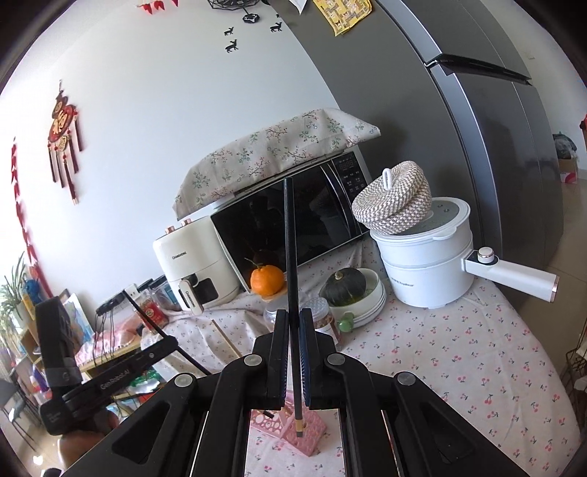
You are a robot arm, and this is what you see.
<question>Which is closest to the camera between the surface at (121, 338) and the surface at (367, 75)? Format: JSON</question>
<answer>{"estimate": "surface at (367, 75)"}</answer>
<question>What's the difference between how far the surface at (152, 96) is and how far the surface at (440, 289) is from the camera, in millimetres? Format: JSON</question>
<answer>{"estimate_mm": 300}</answer>
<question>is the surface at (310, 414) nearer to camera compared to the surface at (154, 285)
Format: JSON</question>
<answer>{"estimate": true}</answer>
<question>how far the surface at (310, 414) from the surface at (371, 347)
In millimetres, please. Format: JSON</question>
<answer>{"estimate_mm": 202}</answer>
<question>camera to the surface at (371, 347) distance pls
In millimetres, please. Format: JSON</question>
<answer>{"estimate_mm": 414}</answer>
